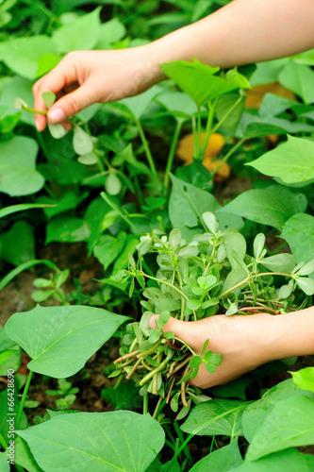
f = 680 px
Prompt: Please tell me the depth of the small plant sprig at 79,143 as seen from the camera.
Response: 79.6 cm or so.

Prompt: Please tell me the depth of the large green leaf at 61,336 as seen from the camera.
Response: 65.4 cm or so.

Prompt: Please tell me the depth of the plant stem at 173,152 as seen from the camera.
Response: 88.3 cm or so.

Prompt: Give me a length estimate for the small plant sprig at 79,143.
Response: Around 16.1 cm long.

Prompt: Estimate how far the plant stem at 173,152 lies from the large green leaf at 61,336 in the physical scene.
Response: They're about 32.8 cm apart.

